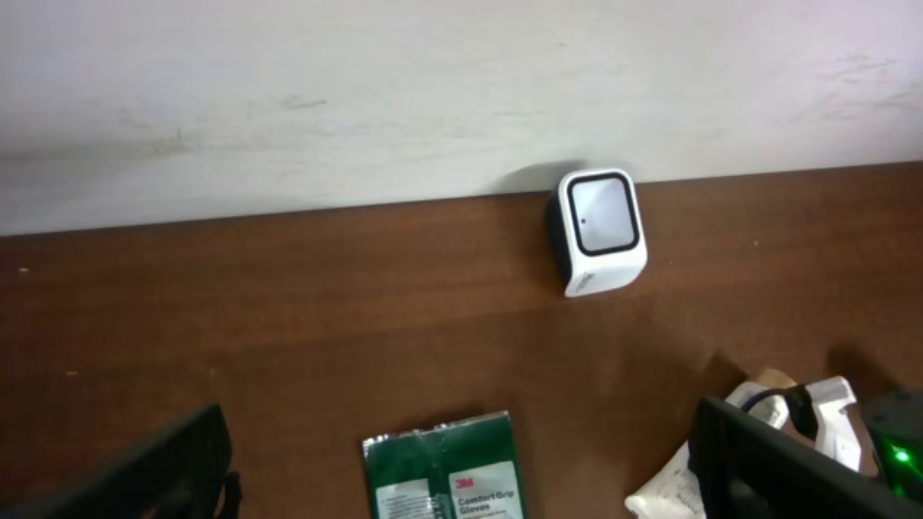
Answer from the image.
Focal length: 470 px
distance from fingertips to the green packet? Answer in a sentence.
The green packet sits 15 inches from the gripper's fingertips.
